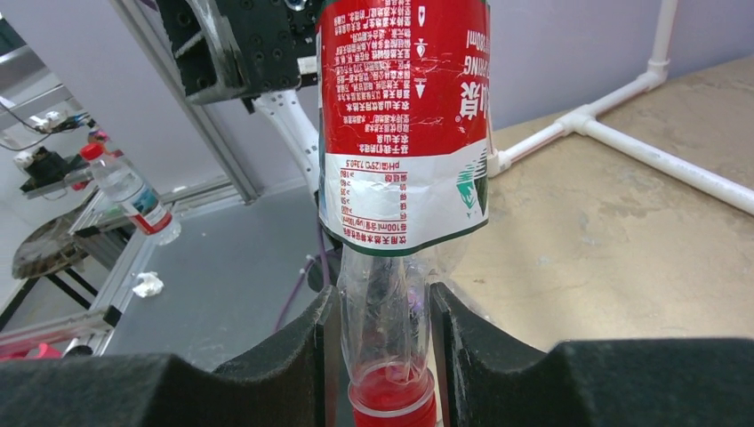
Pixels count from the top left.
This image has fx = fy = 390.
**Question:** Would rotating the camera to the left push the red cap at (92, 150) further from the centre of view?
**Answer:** No

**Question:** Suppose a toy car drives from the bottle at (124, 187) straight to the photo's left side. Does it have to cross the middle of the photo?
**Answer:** No

